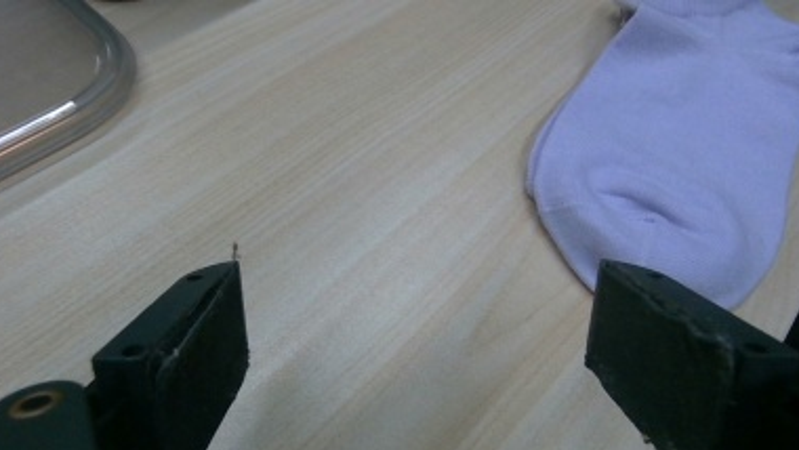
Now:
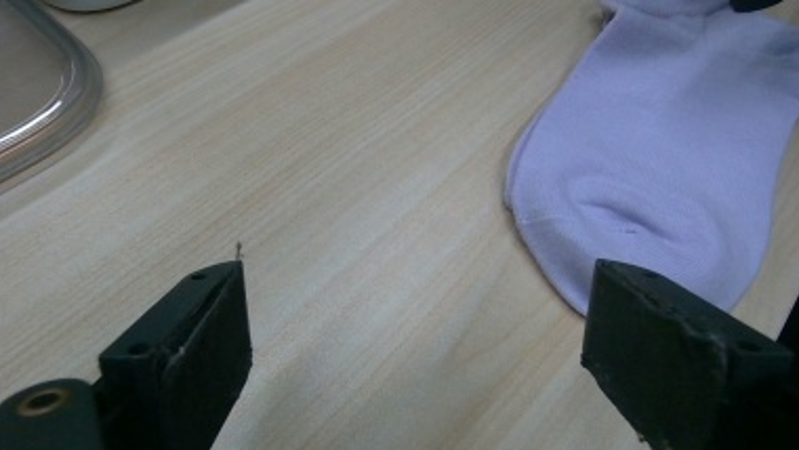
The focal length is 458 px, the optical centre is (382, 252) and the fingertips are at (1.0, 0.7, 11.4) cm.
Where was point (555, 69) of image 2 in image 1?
[575, 65]
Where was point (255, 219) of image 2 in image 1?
[285, 201]
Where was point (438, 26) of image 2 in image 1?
[461, 20]
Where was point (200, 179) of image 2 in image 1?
[231, 162]
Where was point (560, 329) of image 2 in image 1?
[580, 312]
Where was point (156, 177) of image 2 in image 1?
[189, 158]
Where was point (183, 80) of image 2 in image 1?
[215, 66]
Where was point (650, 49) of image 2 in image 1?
[668, 47]
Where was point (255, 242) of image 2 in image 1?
[284, 224]
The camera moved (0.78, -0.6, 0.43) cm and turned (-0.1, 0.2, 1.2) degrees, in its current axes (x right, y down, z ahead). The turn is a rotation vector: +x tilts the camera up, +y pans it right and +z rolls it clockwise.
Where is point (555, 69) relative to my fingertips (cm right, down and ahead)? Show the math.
In image 1: (575, 65)
Lens distortion: small
With the camera's turn undone = (575, 65) rotated by (0.1, -0.2, -1.2) degrees = (569, 60)
Disparity in x = 569 - 555 = 14 px
Pixels from centre = 569 - 382 = 187 px
Depth = (focal length * move right - pixels from centre * move ahead) / disparity = (458 * 0.78 - 187 * 0.43) / 14 = (357.24 - 80.41) / 14 = 276.83 / 14 = 19.8 cm
Right of the camera = (x - centre x) * depth / focal length = (555 - 382) * 19.8 / 458 = 7.5 cm
Down from the camera = (y - centre y) * depth / focal length = (69 - 252) * 19.8 / 458 = -7.9 cm
Offset = (right, down, depth) - fingertips = (7.5, -7.9, 19.8) - (1.0, 0.7, 11.4) = (6.5, -8.6, 8.4) cm
Between the fingers? no
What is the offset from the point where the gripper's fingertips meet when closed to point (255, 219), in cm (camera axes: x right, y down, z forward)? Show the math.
In image 1: (285, 201)
Lens distortion: small
With the camera's turn undone = (285, 201) rotated by (0.1, -0.2, -1.2) degrees = (282, 202)
Disparity in x = 282 - 255 = 27 px
Pixels from centre = 282 - 382 = -100 px
Depth = (focal length * move right - pixels from centre * move ahead) / disparity = (458 * 0.78 - (-100) * 0.43) / 27 = (357.24 - (-43)) / 27 = 400.24 / 27 = 14.8 cm
Right of the camera = (x - centre x) * depth / focal length = (255 - 382) * 14.8 / 458 = -4.1 cm
Down from the camera = (y - centre y) * depth / focal length = (219 - 252) * 14.8 / 458 = -1.1 cm
Offset = (right, down, depth) - fingertips = (-4.1, -1.1, 14.8) - (1.0, 0.7, 11.4) = (-5.1, -1.8, 3.4) cm
Between the fingers? no
